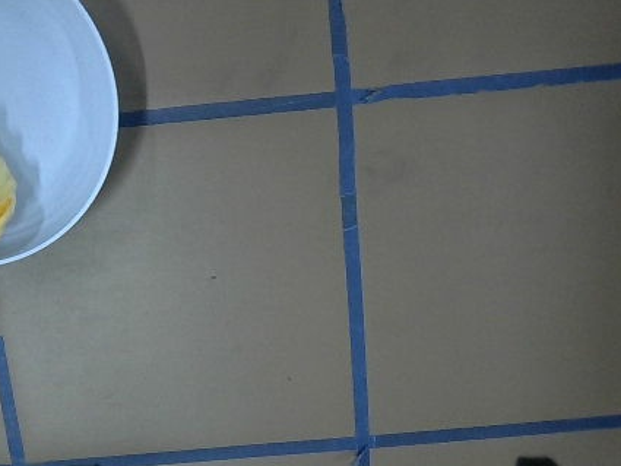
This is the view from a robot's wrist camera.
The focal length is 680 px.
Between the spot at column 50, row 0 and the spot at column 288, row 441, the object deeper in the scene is the spot at column 288, row 441.
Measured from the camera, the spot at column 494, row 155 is 45 centimeters away.
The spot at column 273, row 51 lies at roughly 42 centimeters from the camera.
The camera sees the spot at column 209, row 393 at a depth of 47 centimeters.
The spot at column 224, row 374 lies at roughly 47 centimeters from the camera.
